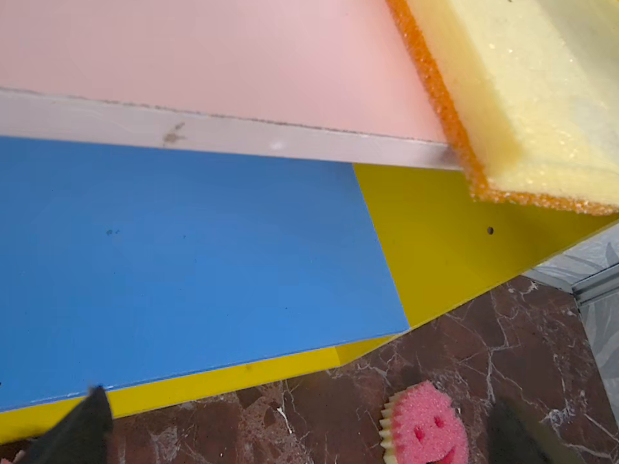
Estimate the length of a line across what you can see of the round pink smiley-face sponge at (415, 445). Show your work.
Physical span ≈ 10.6 cm
Edges: (385, 461), (462, 422)
Apparent span = √((462 - 385)² + (461 - 422)²) = 86 px
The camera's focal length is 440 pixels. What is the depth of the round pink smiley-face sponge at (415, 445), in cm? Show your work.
Depth = focal length · physical span / apparent span = 440 · 10.6 / 86 = 54.2 cm
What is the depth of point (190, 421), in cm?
43.1
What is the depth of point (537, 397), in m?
0.662
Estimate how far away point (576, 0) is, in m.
0.229
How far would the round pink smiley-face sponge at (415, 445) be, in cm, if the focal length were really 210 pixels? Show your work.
Depth = focal length · physical span / apparent span = 210 · 10.6 / 86 = 25.9 cm
